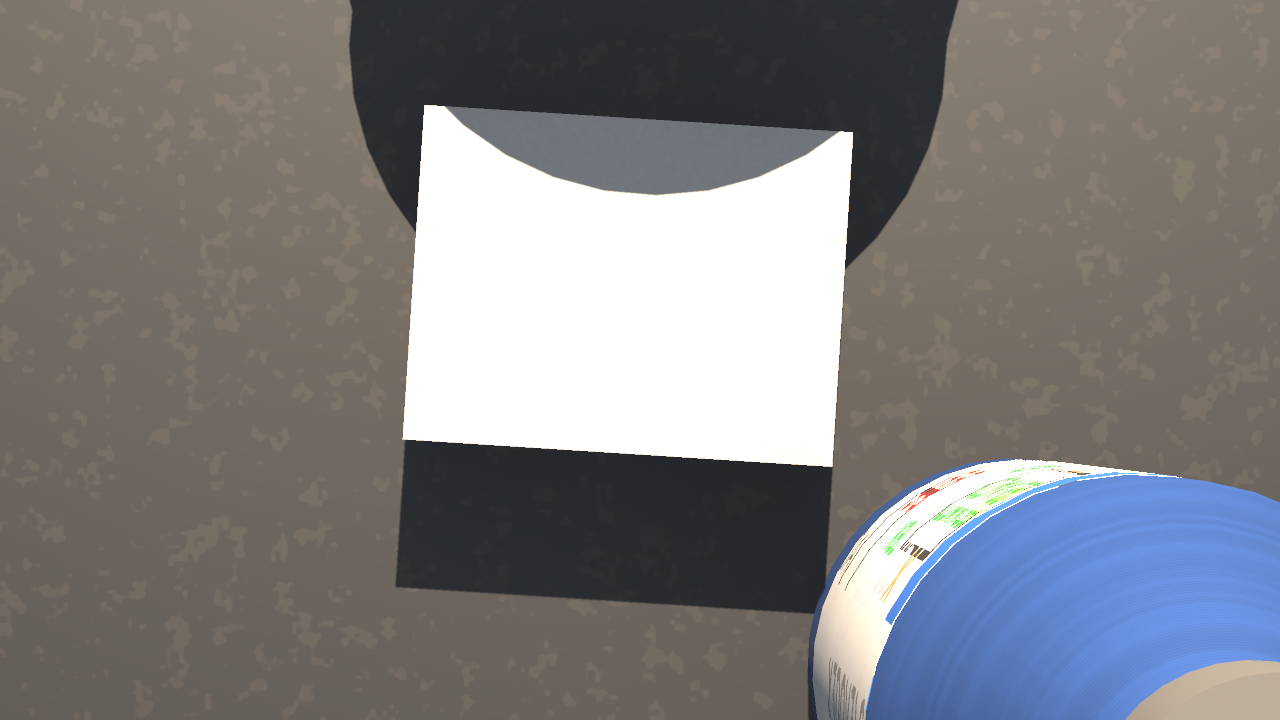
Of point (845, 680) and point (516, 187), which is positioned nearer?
point (845, 680)

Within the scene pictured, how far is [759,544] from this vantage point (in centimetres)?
45.7

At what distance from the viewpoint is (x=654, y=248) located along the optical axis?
430 millimetres

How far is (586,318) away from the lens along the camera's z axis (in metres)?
0.430

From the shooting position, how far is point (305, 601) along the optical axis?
0.457m

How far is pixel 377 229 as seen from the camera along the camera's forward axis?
1.503ft

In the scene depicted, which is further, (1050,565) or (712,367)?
(712,367)

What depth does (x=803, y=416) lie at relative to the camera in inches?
16.90

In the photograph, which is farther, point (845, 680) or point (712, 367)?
point (712, 367)

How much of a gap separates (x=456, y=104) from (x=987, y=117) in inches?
3.11

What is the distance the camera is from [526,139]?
43.0cm

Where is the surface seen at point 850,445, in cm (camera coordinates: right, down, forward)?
(3.1, 1.3, 45.7)

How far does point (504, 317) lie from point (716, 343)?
0.030 m

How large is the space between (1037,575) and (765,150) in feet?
0.424

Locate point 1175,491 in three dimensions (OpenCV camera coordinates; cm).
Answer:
(5.6, 1.4, 32.1)

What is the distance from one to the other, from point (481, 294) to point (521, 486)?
0.040 meters

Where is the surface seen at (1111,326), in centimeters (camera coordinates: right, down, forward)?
(7.0, -0.5, 45.8)

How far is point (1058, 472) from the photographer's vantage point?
372 millimetres

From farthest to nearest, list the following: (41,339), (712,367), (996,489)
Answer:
(41,339)
(712,367)
(996,489)

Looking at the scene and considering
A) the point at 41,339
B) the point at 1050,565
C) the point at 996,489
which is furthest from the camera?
the point at 41,339

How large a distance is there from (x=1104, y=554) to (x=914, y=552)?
0.196 ft

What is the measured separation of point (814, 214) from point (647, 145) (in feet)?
0.083

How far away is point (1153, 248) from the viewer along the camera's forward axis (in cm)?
45.8
